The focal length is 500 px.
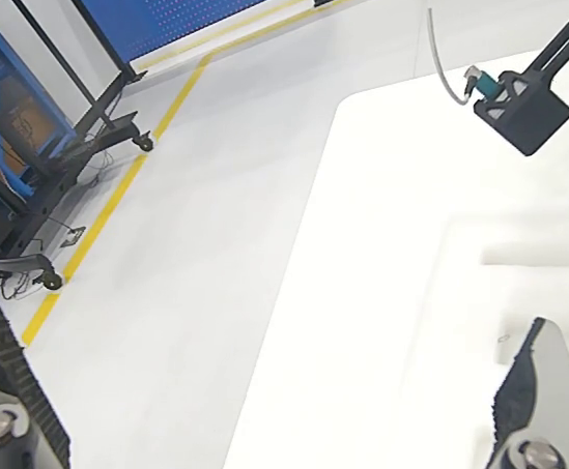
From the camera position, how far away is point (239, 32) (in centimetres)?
347.4

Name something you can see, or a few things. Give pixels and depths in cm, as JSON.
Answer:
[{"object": "tray", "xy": [455, 464], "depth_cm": 30.7}]

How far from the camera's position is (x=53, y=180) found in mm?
2519

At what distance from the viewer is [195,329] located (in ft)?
4.91

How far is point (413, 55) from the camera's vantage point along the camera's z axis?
2187 millimetres

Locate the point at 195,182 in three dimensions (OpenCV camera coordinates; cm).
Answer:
(-39.1, -22.5, 220.9)

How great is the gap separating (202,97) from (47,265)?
4.500 ft

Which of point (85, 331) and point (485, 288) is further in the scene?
point (85, 331)

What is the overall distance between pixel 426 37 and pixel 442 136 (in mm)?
1829

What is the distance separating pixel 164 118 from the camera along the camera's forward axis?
297.2cm

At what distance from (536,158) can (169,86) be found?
10.302ft

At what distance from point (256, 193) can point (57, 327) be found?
0.92 metres

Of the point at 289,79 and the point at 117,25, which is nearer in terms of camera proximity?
the point at 289,79

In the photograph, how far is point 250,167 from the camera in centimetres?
209.1

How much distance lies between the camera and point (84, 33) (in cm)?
362.0

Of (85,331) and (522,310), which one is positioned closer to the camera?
(522,310)

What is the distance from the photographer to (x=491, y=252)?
0.42 meters

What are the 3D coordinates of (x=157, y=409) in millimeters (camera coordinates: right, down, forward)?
(-353, 482, 1319)
